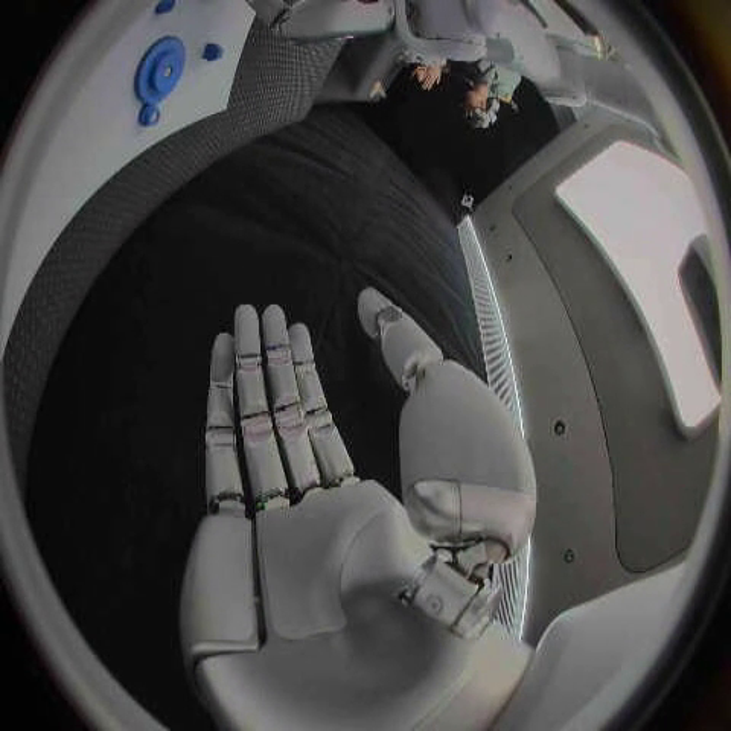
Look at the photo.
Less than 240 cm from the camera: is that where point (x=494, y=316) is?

yes

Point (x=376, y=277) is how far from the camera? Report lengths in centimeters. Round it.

approx. 105 cm

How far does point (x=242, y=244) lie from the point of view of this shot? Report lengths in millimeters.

approx. 644 mm

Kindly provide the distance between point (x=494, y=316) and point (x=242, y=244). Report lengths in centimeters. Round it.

approx. 210 cm

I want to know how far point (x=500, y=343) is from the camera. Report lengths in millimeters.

approx. 1634 mm

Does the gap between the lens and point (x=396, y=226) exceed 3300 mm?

no

